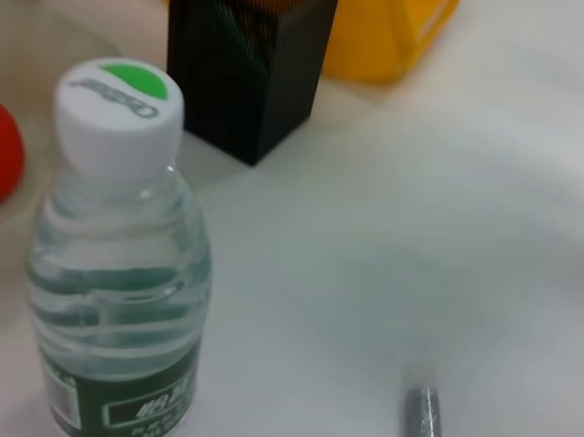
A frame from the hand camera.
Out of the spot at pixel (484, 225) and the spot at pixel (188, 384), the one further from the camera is the spot at pixel (484, 225).
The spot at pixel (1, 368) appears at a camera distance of 0.308 m.
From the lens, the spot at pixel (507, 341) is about 0.365 m away.
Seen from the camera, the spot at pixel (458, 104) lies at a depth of 0.512 m.
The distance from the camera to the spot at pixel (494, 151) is 0.479 m.
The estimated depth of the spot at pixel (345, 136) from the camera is 0.464 m.
